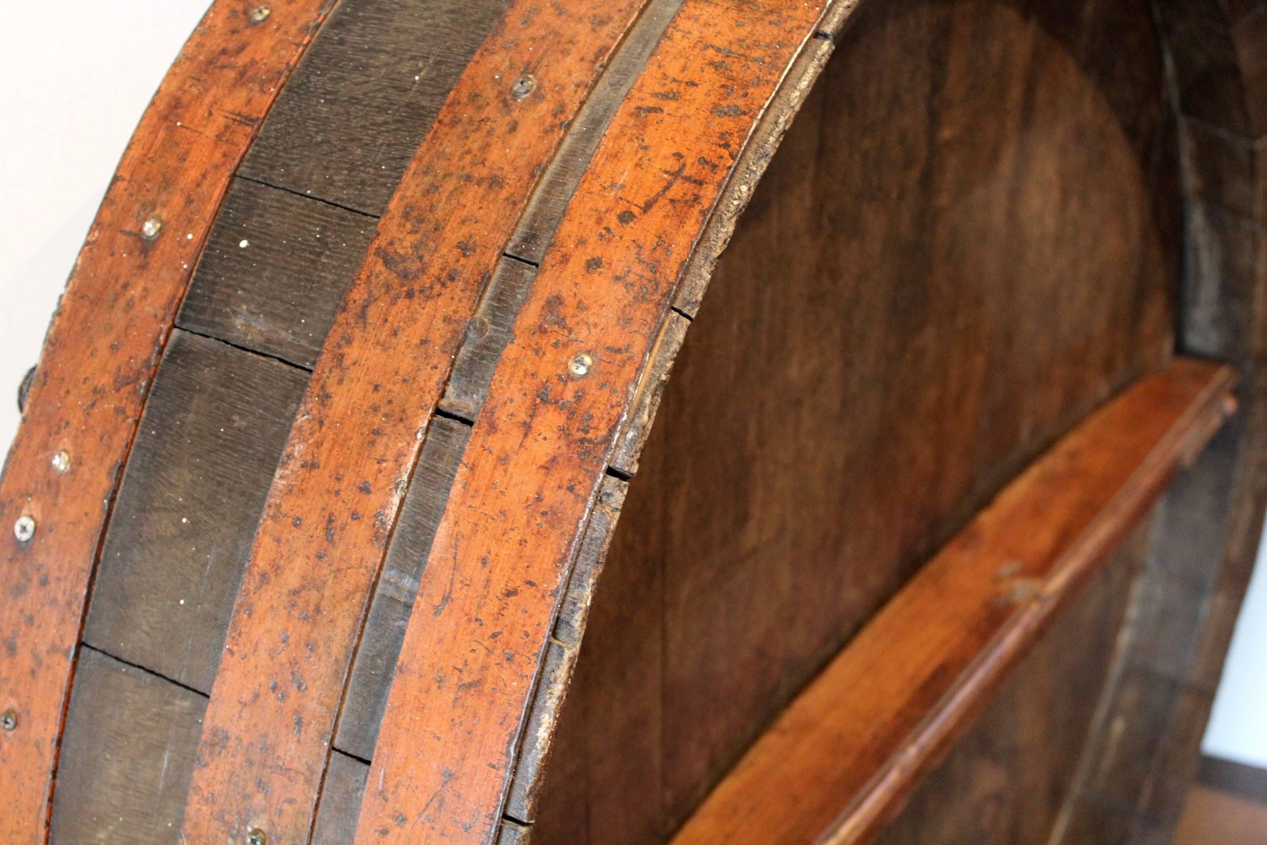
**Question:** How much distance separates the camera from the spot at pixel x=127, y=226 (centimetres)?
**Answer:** 68.0 cm.

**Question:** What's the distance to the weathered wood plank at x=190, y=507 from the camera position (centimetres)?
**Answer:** 65.1 cm.

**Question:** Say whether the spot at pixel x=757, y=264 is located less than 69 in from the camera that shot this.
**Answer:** Yes.

